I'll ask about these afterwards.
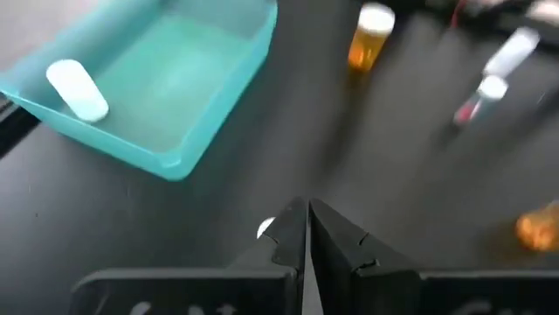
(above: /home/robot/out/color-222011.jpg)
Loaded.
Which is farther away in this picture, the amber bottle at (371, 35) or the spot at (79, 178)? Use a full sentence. Seen from the camera, of the amber bottle at (371, 35) and the spot at (79, 178) the further one is the amber bottle at (371, 35).
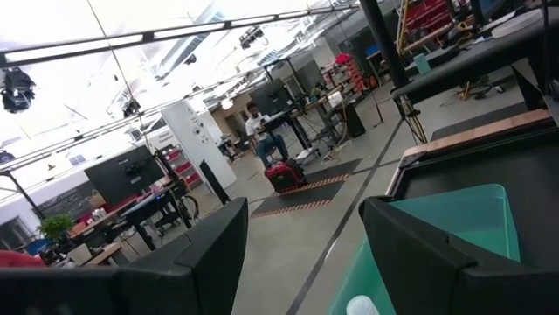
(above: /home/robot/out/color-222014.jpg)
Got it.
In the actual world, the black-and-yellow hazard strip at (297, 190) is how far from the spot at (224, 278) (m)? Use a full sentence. In the real scene, the black-and-yellow hazard strip at (297, 190) and the spot at (224, 278) are separated by 3.563 m, point to point.
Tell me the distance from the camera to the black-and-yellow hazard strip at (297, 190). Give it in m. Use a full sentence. The camera sees the black-and-yellow hazard strip at (297, 190) at a depth of 3.615 m.
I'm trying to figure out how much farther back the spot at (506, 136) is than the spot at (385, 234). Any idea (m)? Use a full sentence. The distance from the camera to the spot at (506, 136) exceeds that to the spot at (385, 234) by 0.484 m.
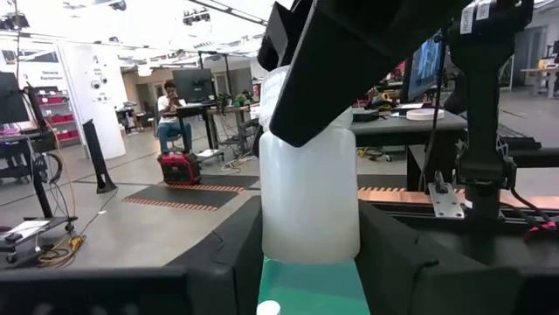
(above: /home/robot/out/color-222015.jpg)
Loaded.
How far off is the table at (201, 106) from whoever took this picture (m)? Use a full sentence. The z-distance from the camera to the table at (201, 106) is 3.874 m.
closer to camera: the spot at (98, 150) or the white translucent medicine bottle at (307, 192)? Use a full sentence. Between the spot at (98, 150) and the white translucent medicine bottle at (307, 192), the one that comes first in depth is the white translucent medicine bottle at (307, 192).
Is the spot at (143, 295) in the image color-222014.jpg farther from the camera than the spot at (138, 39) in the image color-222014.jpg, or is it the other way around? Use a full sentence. Seen from the camera, of the spot at (143, 295) in the image color-222014.jpg and the spot at (138, 39) in the image color-222014.jpg the further one is the spot at (138, 39) in the image color-222014.jpg.
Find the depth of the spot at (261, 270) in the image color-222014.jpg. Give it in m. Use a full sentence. Seen from the camera, the spot at (261, 270) in the image color-222014.jpg lies at a depth of 2.316 m.
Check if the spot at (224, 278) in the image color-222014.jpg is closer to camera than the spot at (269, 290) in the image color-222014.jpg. yes
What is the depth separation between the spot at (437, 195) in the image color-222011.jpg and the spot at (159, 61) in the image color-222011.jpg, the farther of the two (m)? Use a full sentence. Measured from the camera, the spot at (159, 61) in the image color-222011.jpg sits behind the spot at (437, 195) in the image color-222011.jpg by 0.054 m.
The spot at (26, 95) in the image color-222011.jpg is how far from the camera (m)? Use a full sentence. From the look of it, the spot at (26, 95) in the image color-222011.jpg is 0.281 m from the camera.
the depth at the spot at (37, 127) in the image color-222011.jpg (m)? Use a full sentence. In camera coordinates, the spot at (37, 127) in the image color-222011.jpg has a depth of 0.306 m.
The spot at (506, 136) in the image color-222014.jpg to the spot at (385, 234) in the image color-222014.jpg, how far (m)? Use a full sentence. The actual distance between the spot at (506, 136) in the image color-222014.jpg and the spot at (385, 234) in the image color-222014.jpg is close to 0.649 m.
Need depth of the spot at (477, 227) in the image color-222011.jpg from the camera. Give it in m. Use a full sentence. From where the picture was taken, the spot at (477, 227) in the image color-222011.jpg is about 0.303 m away.
